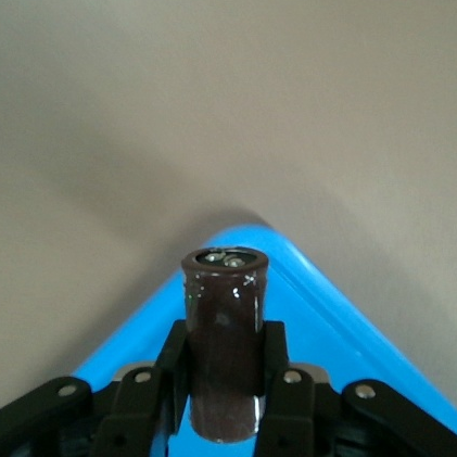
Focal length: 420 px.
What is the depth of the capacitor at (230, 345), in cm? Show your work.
Actual span ≈ 2.6 cm
Opposite edges: (188, 345), (265, 345)
Span in pixels = 265 - 188 = 77 px
Distance from the camera = focal length × actual span / span in pixels = 420 × 2.6 / 77 = 14.2 cm
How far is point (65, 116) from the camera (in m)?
0.269
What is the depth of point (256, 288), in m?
0.135
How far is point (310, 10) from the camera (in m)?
0.269
